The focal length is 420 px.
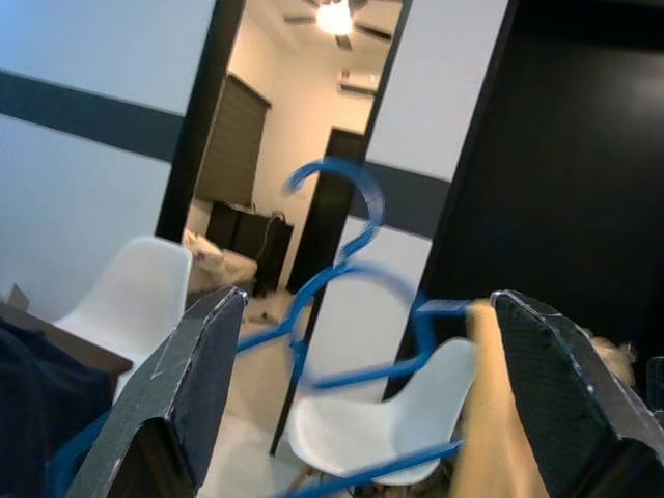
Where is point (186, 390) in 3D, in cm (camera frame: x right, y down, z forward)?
(-2.6, 2.5, 7.4)

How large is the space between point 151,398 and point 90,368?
2.399 ft

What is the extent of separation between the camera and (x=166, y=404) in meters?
0.070

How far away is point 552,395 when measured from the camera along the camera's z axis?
8.2 centimetres

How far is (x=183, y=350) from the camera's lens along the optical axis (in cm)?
8.0

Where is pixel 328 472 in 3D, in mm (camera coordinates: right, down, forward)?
(-13, 519, 971)

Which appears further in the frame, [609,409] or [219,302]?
[219,302]

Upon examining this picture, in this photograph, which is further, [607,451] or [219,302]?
[219,302]

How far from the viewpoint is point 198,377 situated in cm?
7.8

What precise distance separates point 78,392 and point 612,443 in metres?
0.751

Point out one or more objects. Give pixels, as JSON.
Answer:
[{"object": "hanger", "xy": [342, 270]}]

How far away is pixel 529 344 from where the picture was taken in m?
0.094

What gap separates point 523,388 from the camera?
0.094 m

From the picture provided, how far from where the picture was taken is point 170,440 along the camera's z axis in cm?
6.7

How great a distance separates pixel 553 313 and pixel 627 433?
0.104 feet

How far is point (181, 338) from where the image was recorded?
8.3cm
